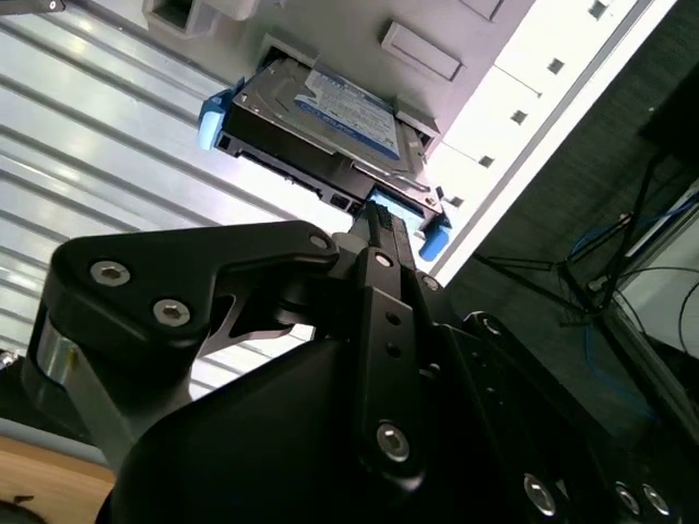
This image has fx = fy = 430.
From where the picture was taken, the point at (x=500, y=76) is about 30 cm away.
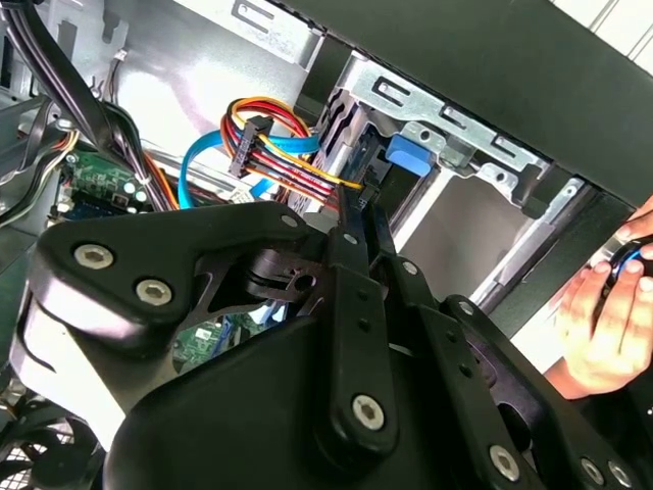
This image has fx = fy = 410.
From where the picture was taken, the point at (x=583, y=252) is about 16 cm away.
